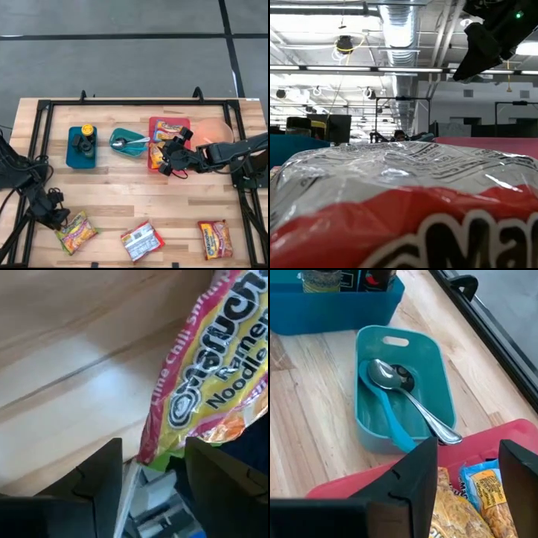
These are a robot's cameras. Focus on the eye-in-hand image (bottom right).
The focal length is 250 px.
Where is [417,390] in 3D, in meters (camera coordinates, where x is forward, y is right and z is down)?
(0.353, 0.020, -0.019)

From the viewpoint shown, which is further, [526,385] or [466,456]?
[526,385]

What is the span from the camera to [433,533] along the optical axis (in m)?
0.215

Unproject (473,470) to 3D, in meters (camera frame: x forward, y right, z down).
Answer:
(0.256, 0.072, 0.070)

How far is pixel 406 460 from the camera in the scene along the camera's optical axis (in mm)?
83

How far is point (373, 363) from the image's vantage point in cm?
34.5

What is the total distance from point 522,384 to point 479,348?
10.4 cm

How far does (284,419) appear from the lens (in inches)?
11.52

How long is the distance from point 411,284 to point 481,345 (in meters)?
0.193

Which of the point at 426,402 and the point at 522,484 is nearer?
the point at 522,484

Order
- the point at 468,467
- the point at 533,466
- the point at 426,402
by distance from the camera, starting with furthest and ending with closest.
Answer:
the point at 426,402 > the point at 468,467 > the point at 533,466

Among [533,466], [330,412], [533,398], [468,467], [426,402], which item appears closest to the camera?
[533,466]

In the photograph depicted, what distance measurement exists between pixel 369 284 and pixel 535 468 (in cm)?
35.0

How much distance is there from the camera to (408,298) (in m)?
0.483

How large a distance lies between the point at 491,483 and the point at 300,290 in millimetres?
391

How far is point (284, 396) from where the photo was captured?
1.011ft

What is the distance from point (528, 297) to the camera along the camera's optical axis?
9.036 ft

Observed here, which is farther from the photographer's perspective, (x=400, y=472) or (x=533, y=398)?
(x=533, y=398)

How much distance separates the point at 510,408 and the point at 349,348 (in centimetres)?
25.9

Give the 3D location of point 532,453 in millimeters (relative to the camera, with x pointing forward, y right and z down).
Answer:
(82, 44, 17)

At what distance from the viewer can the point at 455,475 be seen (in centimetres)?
26.4

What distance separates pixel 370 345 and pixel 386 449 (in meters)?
0.139

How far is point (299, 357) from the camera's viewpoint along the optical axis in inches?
13.56
